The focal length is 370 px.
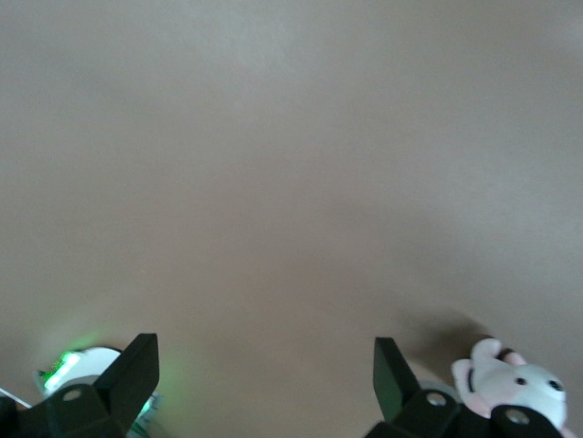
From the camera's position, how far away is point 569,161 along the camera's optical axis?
20.17 inches

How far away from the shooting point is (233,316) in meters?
0.634

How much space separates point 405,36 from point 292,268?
37.8cm

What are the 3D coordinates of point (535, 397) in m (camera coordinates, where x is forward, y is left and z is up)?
(0.489, -0.327, -0.240)

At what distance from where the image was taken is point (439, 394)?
10.6 centimetres

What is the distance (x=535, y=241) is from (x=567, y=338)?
0.174 metres

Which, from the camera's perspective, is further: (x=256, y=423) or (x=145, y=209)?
(x=256, y=423)

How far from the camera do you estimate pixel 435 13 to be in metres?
0.490

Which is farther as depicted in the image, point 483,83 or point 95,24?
point 95,24

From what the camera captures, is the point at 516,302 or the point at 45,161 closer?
the point at 516,302

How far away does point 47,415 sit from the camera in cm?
9.9

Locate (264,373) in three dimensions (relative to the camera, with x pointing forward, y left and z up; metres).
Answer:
(0.653, 0.048, -0.275)

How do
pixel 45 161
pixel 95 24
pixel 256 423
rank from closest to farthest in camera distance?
1. pixel 95 24
2. pixel 45 161
3. pixel 256 423

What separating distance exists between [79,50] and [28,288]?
43.7 cm

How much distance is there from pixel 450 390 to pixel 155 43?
729 millimetres

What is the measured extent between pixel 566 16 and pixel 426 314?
451 mm

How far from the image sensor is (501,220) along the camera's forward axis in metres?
0.543

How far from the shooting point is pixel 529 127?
0.508 meters

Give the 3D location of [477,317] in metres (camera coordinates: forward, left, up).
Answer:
(0.582, -0.296, -0.156)

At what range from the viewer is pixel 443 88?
51.0 centimetres

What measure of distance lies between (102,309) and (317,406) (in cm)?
42.8

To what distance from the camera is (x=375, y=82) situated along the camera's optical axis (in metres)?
0.519

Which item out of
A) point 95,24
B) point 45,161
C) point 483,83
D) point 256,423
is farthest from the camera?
point 256,423
